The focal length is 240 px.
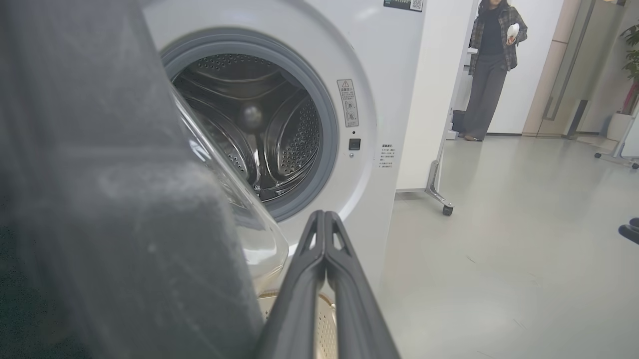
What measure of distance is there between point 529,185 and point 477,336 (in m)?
1.47

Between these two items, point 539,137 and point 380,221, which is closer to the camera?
point 380,221

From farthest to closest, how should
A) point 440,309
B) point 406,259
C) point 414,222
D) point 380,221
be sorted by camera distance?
1. point 414,222
2. point 406,259
3. point 440,309
4. point 380,221

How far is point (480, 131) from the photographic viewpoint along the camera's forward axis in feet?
8.73

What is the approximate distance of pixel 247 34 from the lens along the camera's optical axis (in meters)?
0.35

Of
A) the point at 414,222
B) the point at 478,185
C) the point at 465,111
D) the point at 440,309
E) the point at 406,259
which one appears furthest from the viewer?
the point at 465,111

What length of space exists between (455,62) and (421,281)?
36.22 inches

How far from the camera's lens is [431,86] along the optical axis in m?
1.06

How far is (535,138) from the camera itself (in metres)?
2.96

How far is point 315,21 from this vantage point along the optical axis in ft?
1.19

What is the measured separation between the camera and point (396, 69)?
41.1 centimetres

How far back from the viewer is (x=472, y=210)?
4.086 ft

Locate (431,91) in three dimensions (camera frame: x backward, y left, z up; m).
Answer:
(-1.070, -0.497, 0.453)

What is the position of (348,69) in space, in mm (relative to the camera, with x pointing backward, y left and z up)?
(-408, -51, 210)

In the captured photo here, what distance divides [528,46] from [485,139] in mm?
1042

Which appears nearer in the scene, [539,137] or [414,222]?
[414,222]

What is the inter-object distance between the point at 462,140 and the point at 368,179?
2831 millimetres

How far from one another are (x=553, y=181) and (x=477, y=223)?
1116mm

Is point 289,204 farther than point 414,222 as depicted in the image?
No

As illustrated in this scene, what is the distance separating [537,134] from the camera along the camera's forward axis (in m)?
2.92

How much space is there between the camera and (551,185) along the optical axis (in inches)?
63.61

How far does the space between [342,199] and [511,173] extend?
1.92 meters

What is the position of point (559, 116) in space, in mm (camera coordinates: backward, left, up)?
(-2826, -2923, 945)
